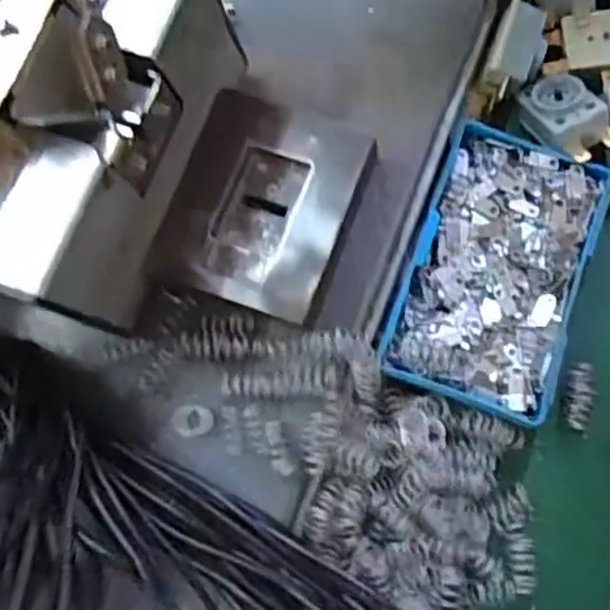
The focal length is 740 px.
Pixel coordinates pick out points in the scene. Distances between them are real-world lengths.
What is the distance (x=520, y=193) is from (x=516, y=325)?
5.7cm

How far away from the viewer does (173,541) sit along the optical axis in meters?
0.284

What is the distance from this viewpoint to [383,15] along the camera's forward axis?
1.057ft

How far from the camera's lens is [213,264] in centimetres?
28.8

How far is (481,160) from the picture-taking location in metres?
0.314

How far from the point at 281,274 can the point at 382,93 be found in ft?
0.320

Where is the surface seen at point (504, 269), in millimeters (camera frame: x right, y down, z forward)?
(85, -15, 310)

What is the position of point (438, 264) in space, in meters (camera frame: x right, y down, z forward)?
(0.057, -0.017, 0.313)

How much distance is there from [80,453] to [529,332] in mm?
178

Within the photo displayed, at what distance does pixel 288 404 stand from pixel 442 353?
2.55 inches

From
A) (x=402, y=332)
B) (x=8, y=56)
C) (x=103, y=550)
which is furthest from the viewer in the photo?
(x=402, y=332)

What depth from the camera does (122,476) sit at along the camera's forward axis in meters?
0.288

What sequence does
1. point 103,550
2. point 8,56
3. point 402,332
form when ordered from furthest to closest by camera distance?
point 402,332 > point 103,550 > point 8,56

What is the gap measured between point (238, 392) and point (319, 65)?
0.141m

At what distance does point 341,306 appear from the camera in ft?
0.997

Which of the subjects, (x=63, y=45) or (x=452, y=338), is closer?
(x=63, y=45)

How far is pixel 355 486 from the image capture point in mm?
295

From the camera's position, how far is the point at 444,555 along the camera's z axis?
0.292 meters

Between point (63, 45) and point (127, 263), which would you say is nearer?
point (63, 45)

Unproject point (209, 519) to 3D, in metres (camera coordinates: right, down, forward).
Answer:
(-0.034, 0.078, 0.290)

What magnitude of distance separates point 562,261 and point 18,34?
218 millimetres

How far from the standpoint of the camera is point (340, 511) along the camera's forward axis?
0.292 m

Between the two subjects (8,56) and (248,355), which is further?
(248,355)
